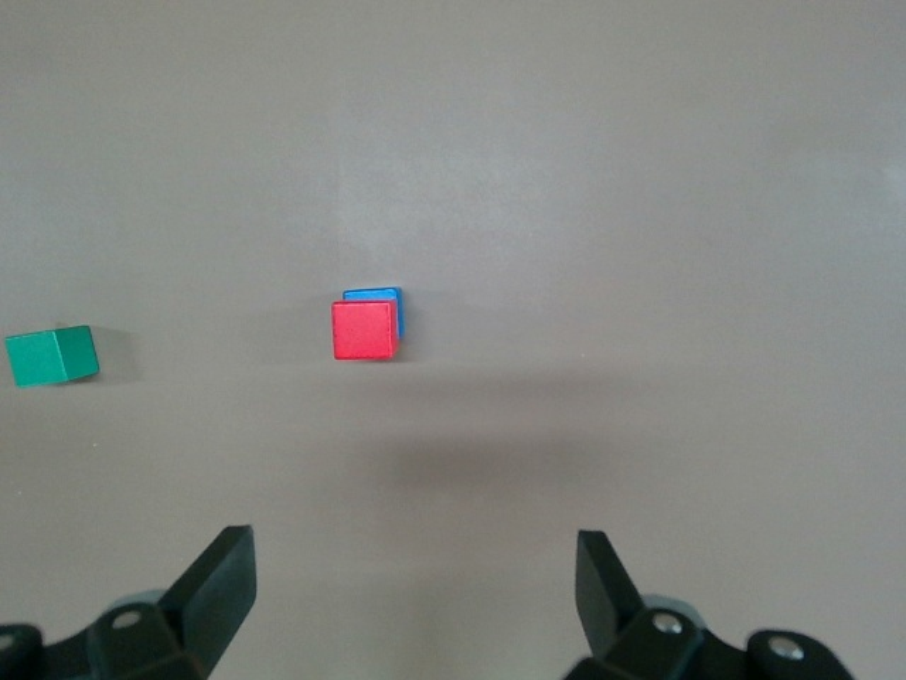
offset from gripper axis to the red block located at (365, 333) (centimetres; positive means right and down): (-6, -3)
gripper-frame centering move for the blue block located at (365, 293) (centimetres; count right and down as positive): (-7, -6)
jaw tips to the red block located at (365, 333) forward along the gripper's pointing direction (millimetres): 302
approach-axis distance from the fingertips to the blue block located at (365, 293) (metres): 0.35
